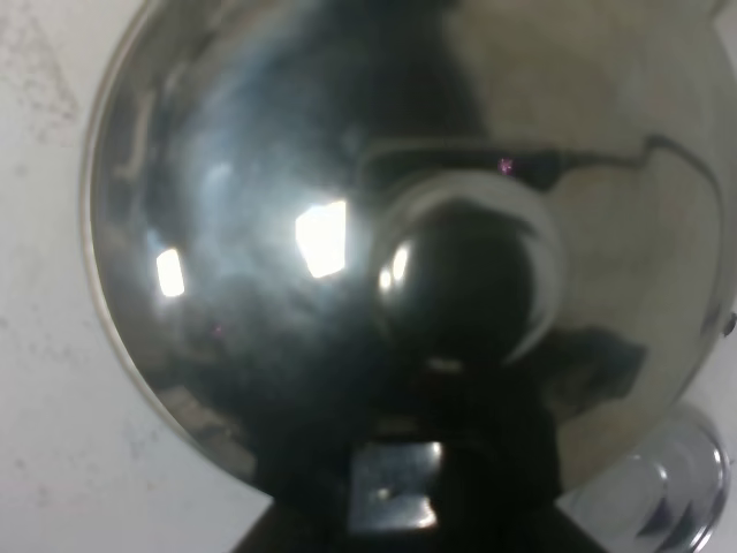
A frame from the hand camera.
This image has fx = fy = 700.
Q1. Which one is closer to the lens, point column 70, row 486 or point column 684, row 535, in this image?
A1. Point column 70, row 486.

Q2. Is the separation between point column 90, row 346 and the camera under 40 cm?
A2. Yes.

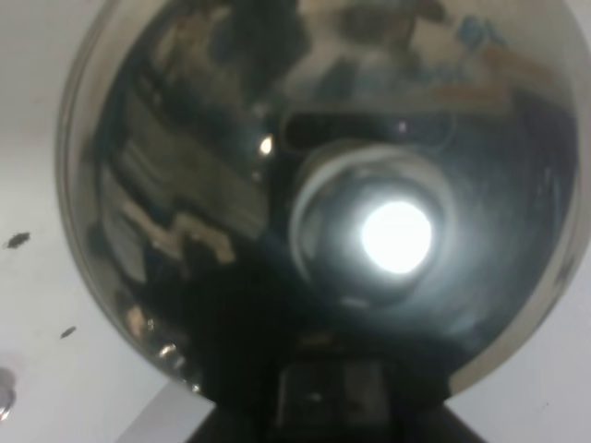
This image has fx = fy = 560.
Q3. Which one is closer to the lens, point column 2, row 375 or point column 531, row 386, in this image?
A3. Point column 2, row 375.

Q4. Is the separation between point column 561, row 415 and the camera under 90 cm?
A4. Yes.

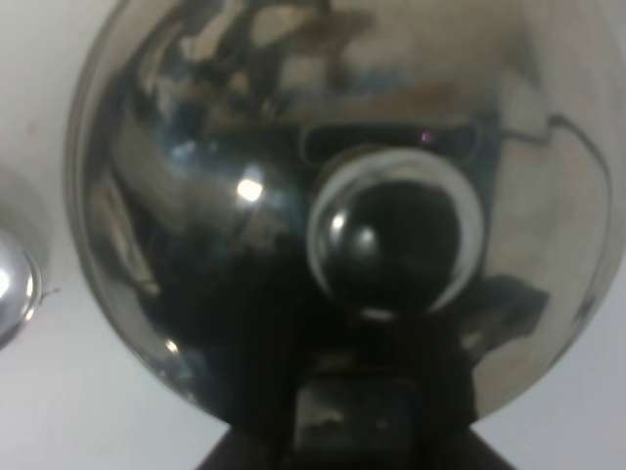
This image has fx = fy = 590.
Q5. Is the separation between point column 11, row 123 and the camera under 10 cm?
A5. No.

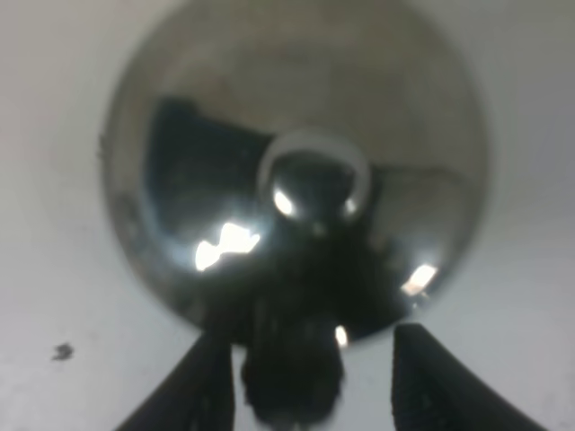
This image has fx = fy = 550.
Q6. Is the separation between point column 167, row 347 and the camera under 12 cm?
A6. No.

